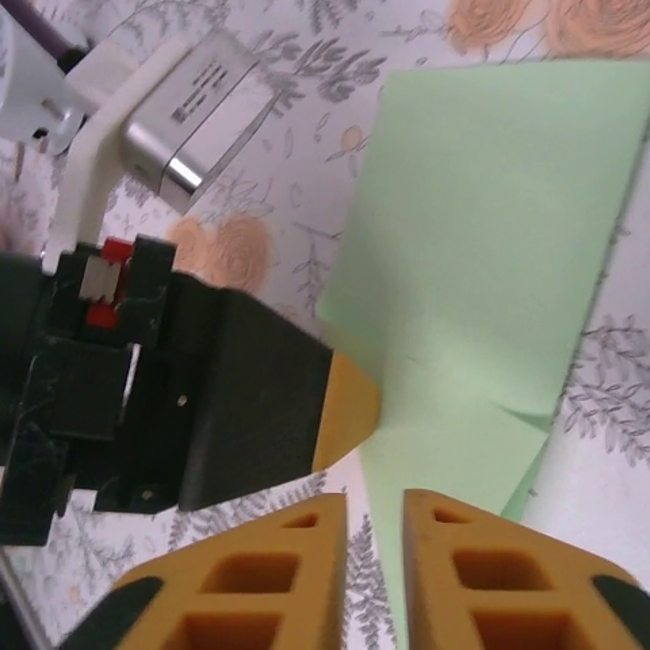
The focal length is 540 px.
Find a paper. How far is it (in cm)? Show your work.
Position in the image: (494, 298)
Opposite edges: (379, 555), (530, 63)
Size in the image = sqrt((530 - 379)^2 + (555 - 63)^2) = 515 px
True size ≈ 16.8 cm
Depth = focal length * true size / size in the image = 540 * 16.8 / 515 = 17.6 cm
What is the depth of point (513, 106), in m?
0.168
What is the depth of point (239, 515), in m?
0.225
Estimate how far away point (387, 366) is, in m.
0.187
